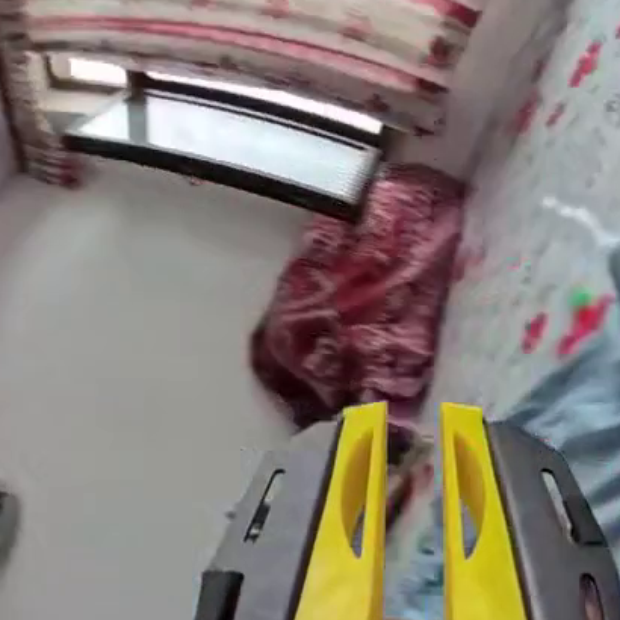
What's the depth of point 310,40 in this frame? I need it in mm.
1522
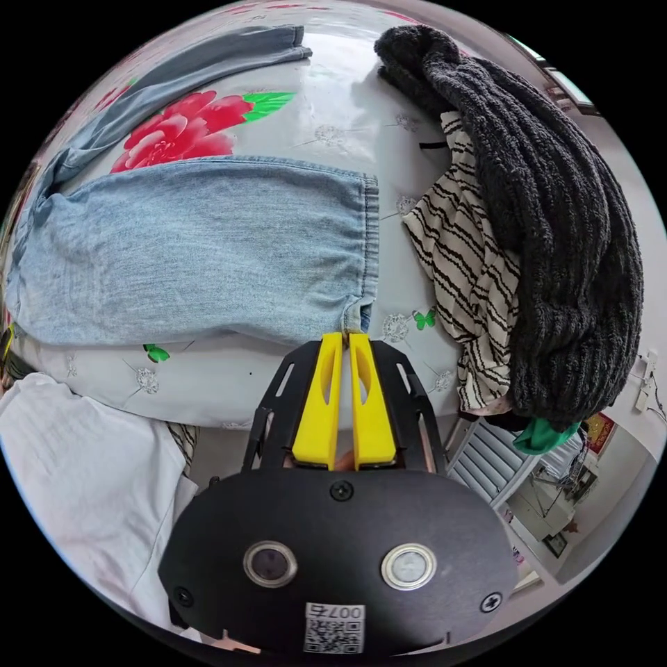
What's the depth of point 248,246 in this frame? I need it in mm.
146
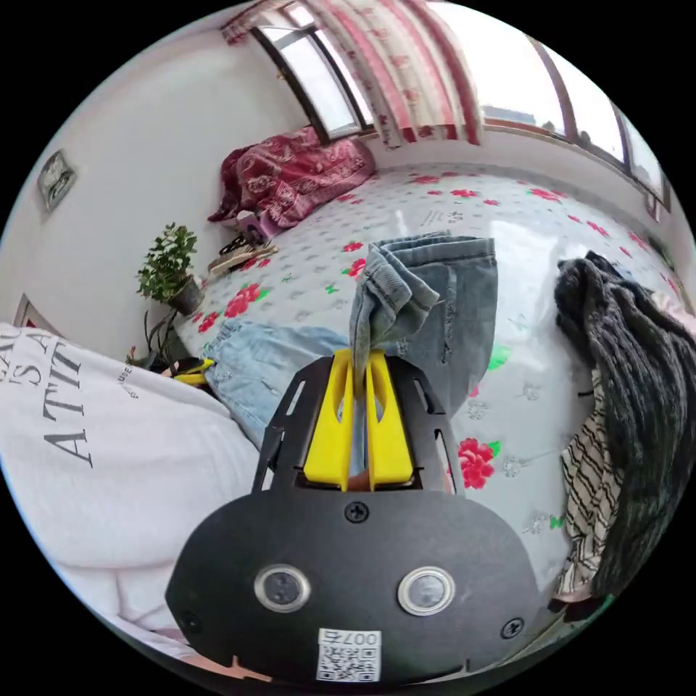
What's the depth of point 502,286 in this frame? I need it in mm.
390
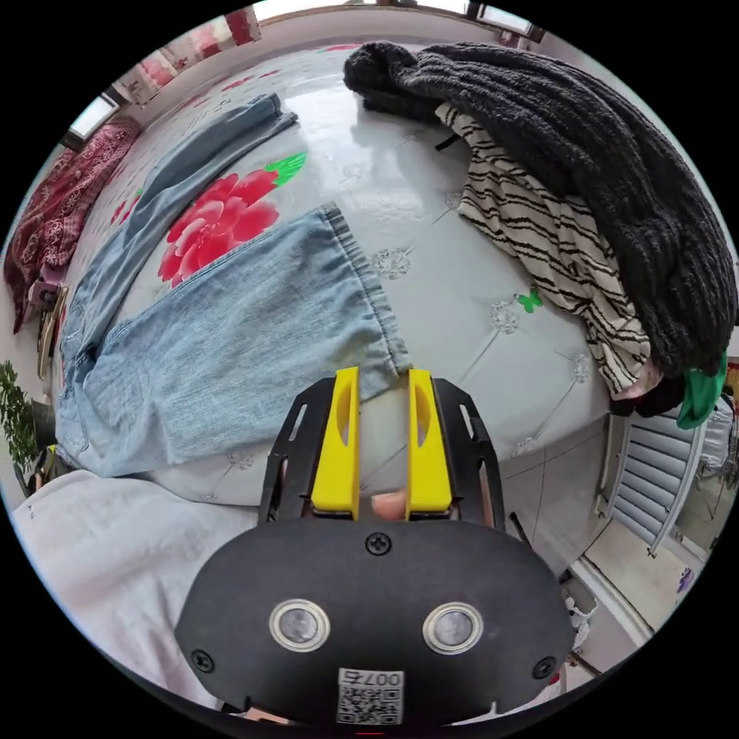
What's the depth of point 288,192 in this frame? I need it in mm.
177
